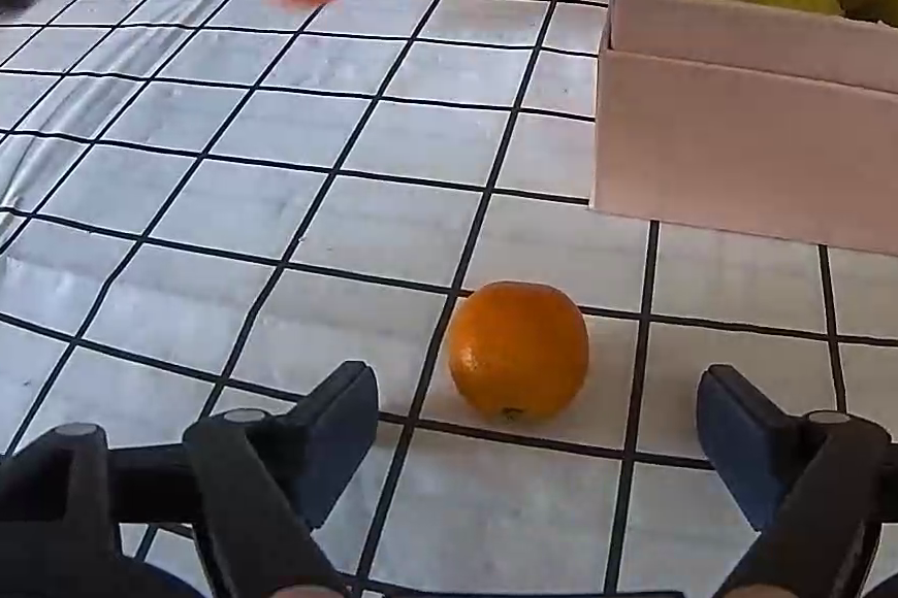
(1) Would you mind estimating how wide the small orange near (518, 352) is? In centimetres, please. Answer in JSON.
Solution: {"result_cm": 3.0}
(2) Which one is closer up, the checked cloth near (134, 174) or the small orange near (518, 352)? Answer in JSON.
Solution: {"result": "small orange"}
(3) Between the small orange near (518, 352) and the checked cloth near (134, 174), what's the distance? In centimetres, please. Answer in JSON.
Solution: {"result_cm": 15.0}
